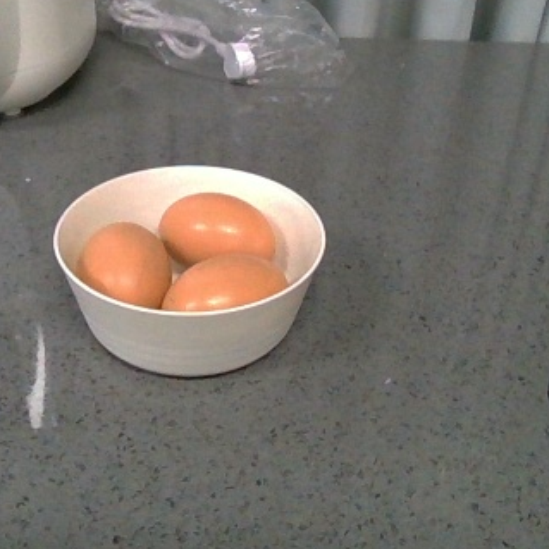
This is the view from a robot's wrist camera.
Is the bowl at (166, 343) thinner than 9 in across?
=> Yep.
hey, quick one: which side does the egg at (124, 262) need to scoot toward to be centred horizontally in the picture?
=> Right.
